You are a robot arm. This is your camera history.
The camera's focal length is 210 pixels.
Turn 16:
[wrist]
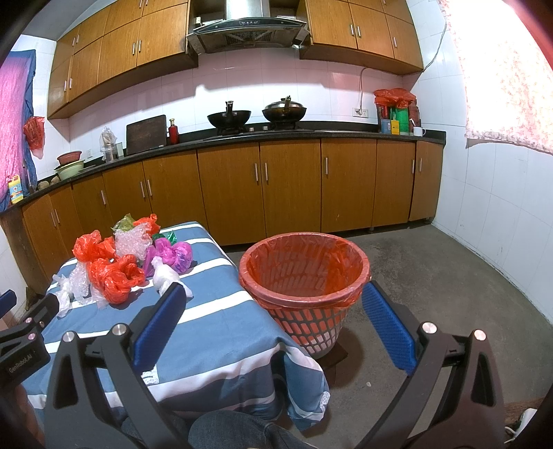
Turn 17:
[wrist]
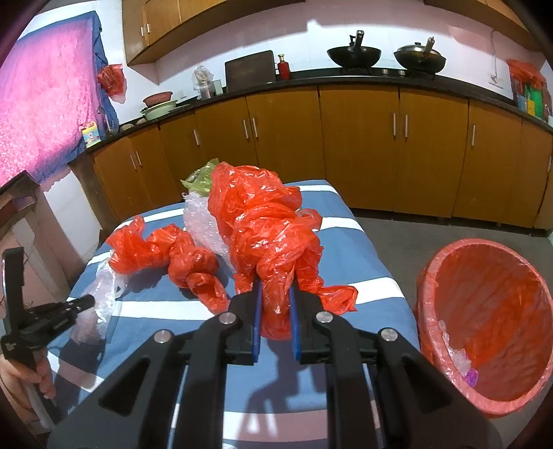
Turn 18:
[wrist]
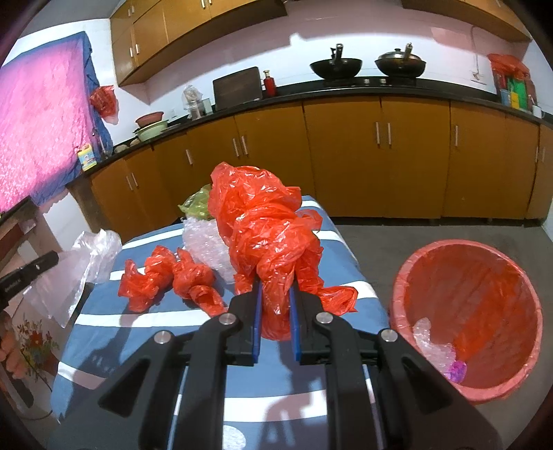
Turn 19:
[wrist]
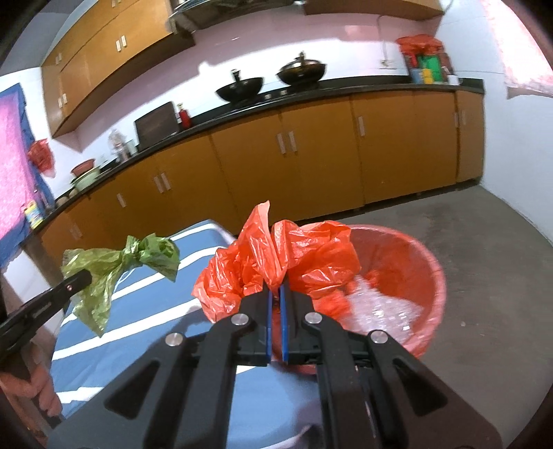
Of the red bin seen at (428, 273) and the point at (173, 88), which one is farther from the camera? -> The point at (173, 88).
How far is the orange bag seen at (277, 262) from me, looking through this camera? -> 0.12 m.
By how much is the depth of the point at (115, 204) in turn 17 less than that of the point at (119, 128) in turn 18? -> 0.39 m.
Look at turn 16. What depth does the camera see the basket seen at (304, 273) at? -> 0.60 m.
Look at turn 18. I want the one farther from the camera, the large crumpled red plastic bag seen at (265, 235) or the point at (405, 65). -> The point at (405, 65).
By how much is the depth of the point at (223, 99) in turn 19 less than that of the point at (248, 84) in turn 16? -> 0.37 m.
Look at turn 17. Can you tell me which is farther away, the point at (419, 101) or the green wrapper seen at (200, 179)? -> The point at (419, 101).
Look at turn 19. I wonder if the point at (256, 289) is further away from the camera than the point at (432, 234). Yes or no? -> No.
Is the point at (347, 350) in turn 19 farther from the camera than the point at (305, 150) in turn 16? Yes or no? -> No.
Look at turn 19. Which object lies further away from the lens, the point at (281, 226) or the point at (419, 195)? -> The point at (419, 195).
